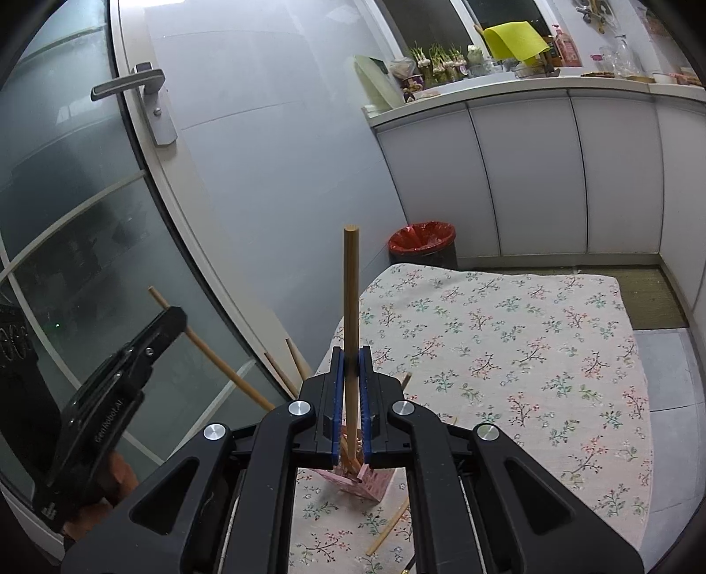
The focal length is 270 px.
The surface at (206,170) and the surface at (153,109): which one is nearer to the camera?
The surface at (153,109).
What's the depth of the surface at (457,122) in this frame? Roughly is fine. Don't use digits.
Eighty centimetres.
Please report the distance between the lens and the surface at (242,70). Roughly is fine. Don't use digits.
Fifty centimetres.
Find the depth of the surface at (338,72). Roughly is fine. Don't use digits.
Eighty-one centimetres.
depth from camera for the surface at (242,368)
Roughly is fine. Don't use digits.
Forty-three centimetres.
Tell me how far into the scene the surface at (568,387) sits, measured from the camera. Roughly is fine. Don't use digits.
Twenty-nine centimetres.
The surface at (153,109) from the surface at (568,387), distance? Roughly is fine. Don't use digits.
Seventy-five centimetres.
